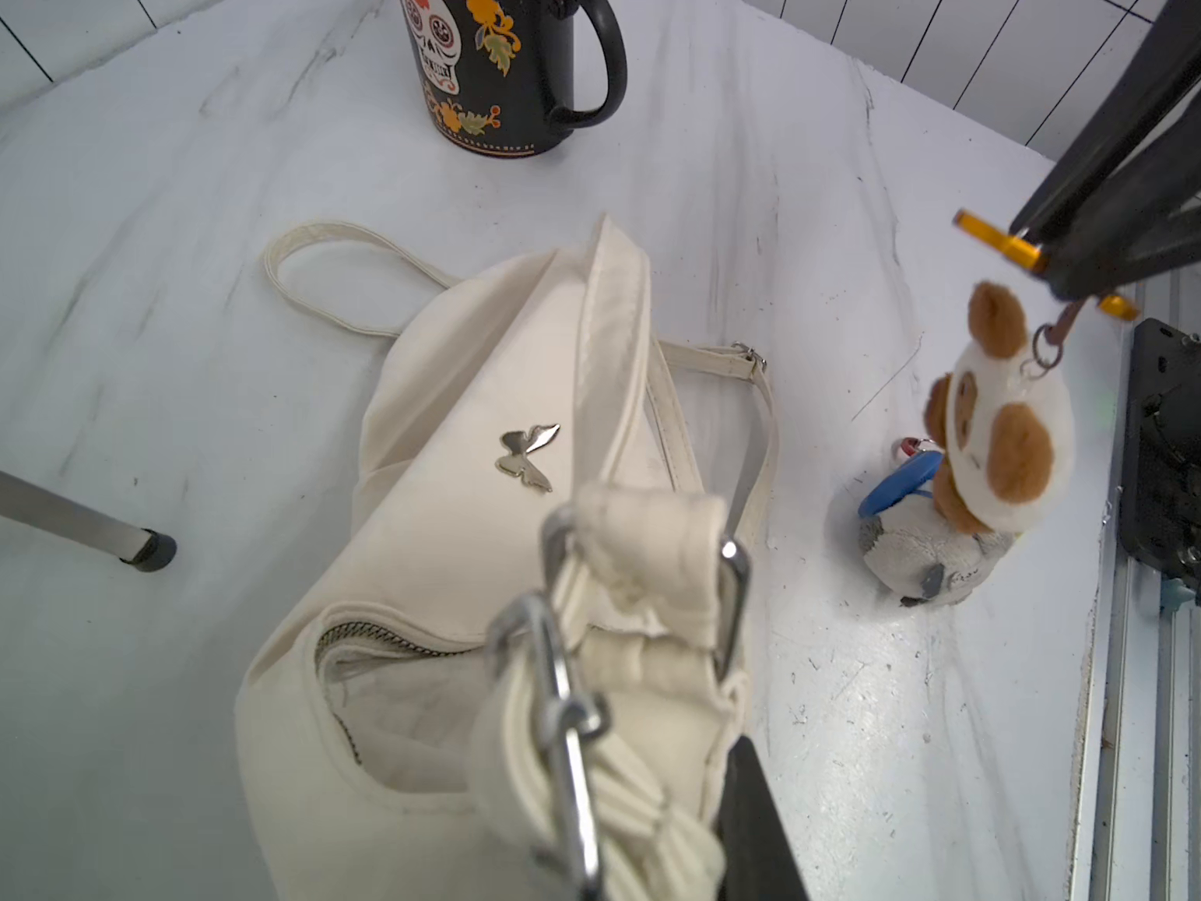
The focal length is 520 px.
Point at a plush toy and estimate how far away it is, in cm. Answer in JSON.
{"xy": [1006, 417], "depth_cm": 14.6}
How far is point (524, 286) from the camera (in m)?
0.259
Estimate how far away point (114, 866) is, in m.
0.186
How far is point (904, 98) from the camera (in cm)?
46.9
